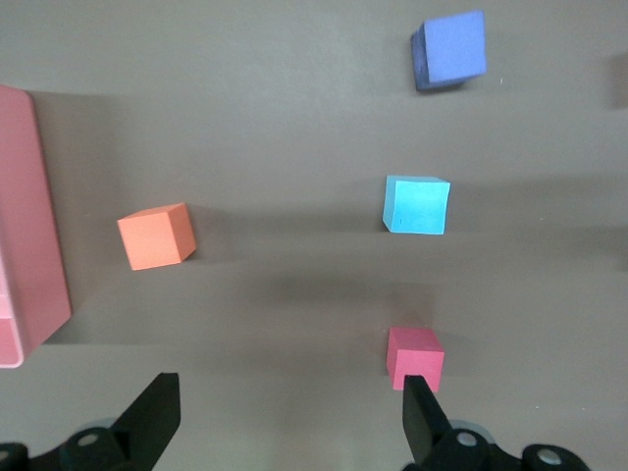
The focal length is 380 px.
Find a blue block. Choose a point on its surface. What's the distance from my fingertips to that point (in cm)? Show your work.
Where the fingertips would meet: at (293, 383), depth ≈ 16.4 cm
Blue block: at (415, 205), depth ≈ 42.0 cm
Forward = object depth − fingertip depth = 42.0 − 16.4 = 25.6 cm
Right of the fingertips ≈ 11.9 cm
Down from the fingertips ≈ -10.0 cm
Distance = √(forward² + right² + down²) = √(25.6² + 11.9² + (-10.0)²) = 29.9 cm
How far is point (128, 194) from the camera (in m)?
0.484
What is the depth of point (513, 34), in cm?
42.6
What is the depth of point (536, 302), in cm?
51.3
